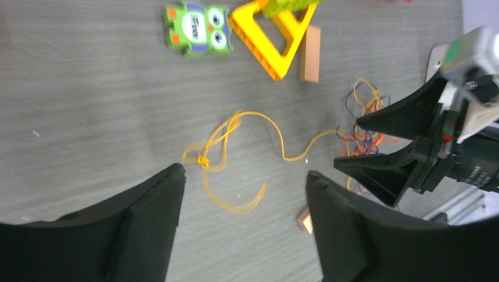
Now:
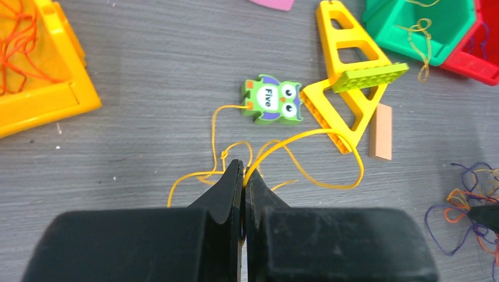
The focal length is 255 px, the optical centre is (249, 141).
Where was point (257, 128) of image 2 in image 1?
[187, 63]
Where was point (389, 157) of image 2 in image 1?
[316, 80]
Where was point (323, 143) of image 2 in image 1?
[256, 72]
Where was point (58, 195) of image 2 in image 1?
out of view
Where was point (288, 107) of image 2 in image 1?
[217, 37]
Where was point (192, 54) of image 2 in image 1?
out of view
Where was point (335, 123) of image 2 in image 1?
[266, 50]
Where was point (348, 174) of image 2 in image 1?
[280, 100]
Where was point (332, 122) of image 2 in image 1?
[263, 49]
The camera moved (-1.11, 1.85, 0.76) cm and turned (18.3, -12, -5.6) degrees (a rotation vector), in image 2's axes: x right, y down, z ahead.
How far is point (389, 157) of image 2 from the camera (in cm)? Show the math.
Same point in image 1: (316, 80)
Lens distortion: small
With the camera's turn undone = (316, 80) rotated by (-18.3, 12, 5.6) degrees = (378, 171)
Parallax in y = 171 - 157 = 14 px
Pixels from centre = 171 - 141 = 30 px
Depth = (focal length × move down - pixels from centre × move ahead) / parallax = (255 × 1.85 - 30 × 0.76) / 14 = (471.75 - 22.8) / 14 = 448.95 / 14 = 32.1 cm
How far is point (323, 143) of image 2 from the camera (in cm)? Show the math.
Same point in image 1: (256, 72)
Lens distortion: small
With the camera's turn undone = (256, 72) rotated by (-18.3, 12, 5.6) degrees = (313, 158)
Parallax in y = 158 - 143 = 15 px
Pixels from centre = 158 - 141 = 17 px
Depth = (focal length × move down - pixels from centre × move ahead) / parallax = (255 × 1.85 - 17 × 0.76) / 15 = (471.75 - 12.92) / 15 = 458.83 / 15 = 30.6 cm
